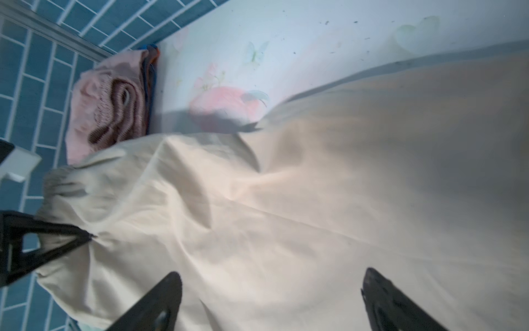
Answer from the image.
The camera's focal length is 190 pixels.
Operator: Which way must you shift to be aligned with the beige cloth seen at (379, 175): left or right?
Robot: right
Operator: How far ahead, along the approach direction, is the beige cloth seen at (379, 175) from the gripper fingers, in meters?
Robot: ~0.093 m
